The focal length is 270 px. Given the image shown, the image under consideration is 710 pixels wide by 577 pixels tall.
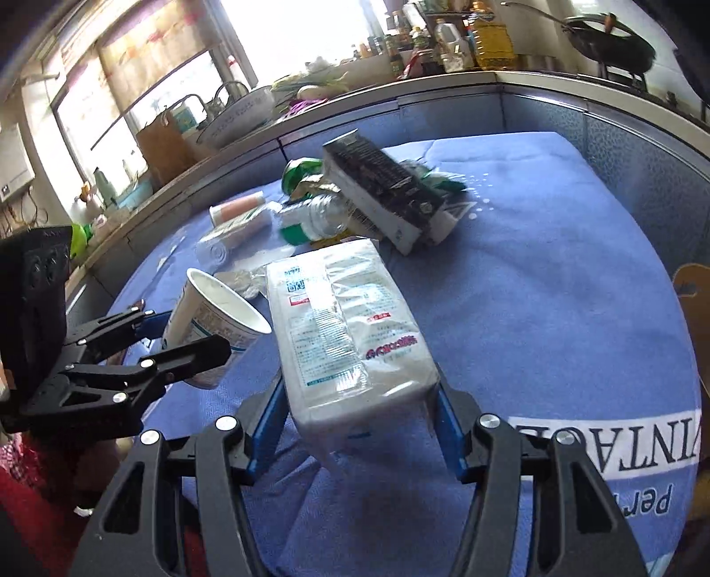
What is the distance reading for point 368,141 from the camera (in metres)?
0.226

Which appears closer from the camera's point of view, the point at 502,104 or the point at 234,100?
the point at 502,104

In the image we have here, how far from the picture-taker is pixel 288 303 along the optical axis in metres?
0.128

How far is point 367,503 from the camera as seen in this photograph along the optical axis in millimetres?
129

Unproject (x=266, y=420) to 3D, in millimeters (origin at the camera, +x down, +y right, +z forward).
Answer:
(41, -32, 85)

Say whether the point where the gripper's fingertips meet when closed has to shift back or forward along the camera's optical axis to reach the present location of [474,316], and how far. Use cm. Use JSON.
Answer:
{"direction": "forward", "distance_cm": 5.2}

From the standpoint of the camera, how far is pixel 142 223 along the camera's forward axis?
2.569 ft

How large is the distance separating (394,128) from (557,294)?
0.774 meters

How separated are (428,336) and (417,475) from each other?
94 millimetres

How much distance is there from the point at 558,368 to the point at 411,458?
0.107m

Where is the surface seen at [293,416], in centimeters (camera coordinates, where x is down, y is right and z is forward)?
(4.4, -2.5, 9.8)

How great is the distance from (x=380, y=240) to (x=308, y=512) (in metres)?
0.238

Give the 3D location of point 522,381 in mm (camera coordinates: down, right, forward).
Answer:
(47, 101, 141)

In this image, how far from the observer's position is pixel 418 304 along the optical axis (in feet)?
0.677

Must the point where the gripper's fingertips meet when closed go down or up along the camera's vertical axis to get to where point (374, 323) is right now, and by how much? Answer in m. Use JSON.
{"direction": "up", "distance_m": 0.028}

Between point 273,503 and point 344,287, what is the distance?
152 millimetres

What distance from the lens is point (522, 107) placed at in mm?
561

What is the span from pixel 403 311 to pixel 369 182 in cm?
13.9

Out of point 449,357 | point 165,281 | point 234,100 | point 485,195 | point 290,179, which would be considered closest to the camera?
point 449,357

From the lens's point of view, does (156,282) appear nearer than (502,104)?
Yes

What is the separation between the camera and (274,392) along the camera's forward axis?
0.334ft

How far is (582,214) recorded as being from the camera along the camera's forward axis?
0.181 metres

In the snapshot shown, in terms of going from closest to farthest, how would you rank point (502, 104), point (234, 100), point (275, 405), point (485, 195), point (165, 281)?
point (275, 405) < point (485, 195) < point (165, 281) < point (502, 104) < point (234, 100)

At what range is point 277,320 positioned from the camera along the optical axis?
4.89 inches

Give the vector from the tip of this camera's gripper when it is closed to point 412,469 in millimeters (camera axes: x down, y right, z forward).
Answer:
(58, 30, 5)

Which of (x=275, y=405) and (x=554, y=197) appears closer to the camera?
(x=275, y=405)

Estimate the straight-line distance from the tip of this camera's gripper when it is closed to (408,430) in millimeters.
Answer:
54
